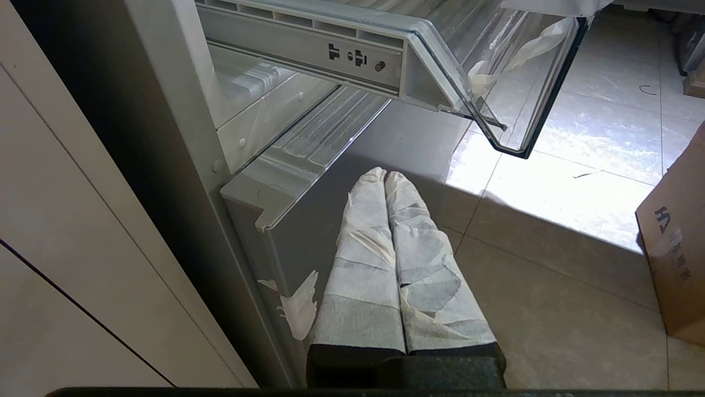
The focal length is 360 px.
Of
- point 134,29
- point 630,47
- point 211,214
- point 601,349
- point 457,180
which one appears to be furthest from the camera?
point 630,47

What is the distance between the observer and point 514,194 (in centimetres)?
126.4

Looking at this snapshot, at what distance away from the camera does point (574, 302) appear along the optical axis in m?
1.01

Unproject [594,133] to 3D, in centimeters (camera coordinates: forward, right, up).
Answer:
(146.7, 99.1, 29.0)

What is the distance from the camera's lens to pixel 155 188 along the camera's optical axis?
26.6 cm

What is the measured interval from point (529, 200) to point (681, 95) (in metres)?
1.10

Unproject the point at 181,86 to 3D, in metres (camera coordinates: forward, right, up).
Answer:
(0.196, -0.094, 0.064)

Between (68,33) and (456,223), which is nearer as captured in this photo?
(68,33)

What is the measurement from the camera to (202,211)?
0.26 m

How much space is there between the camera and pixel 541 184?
128.9 cm

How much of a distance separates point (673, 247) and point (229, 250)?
4.116 ft

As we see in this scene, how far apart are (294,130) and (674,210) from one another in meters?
1.25

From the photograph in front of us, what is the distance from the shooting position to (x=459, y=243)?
3.741 ft

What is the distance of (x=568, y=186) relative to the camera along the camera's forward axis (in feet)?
4.21

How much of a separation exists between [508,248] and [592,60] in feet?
4.50

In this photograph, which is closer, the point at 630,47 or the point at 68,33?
the point at 68,33

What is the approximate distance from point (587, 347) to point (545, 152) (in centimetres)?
75.3

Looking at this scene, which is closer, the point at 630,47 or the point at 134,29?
the point at 134,29

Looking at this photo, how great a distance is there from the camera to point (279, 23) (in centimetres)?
20.6

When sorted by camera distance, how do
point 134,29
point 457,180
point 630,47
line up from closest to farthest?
point 134,29 < point 457,180 < point 630,47

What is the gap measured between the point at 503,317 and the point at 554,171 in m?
0.65

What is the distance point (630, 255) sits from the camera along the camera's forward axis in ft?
3.62

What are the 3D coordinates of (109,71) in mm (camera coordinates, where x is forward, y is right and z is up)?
(193, -132, 72)
